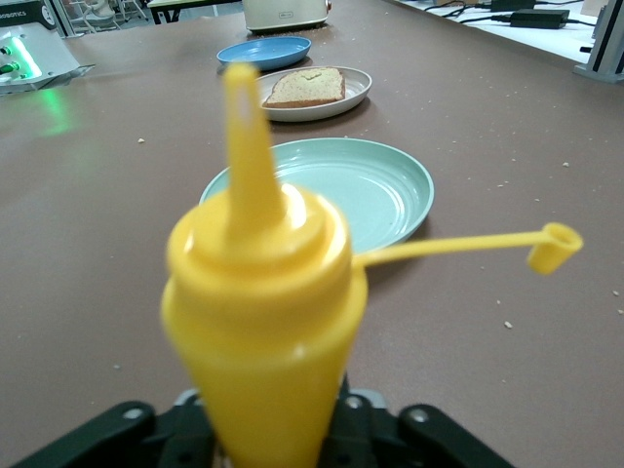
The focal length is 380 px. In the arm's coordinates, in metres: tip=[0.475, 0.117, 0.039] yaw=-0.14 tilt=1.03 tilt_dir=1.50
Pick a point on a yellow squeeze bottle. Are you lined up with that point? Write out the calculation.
Yellow squeeze bottle: pixel (262, 322)
Where the gripper would land if lowered straight down: (303, 424)
Offset right in the image ~ 0.014 m (measured in the arm's xy plane; from this camera angle, the point appears left of the landing spot)
Offset up in the image ~ -0.054 m (measured in the arm's xy plane; from this camera angle, the point appears above the landing spot)
Image right, in the arm's axes = (cos(yaw), sin(yaw)) = (cos(-0.14), sin(-0.14)) = (0.990, -0.140)
Image up, in the arm's axes = (-sin(yaw), cos(yaw)) = (0.140, 0.990)
Move = offset right * image right + offset up * image up = 0.014 * (0.990, -0.140) + (-0.054) * (0.140, 0.990) = (0.006, -0.055) m
Goal = tip + move = (0.475, 0.117) + (0.006, -0.055) = (0.481, 0.062) m
Length of the move = sqrt(0.006**2 + (-0.055)**2) = 0.055 m
Lined up (within 0.02 m)? 0.055 >= 0.02, so no
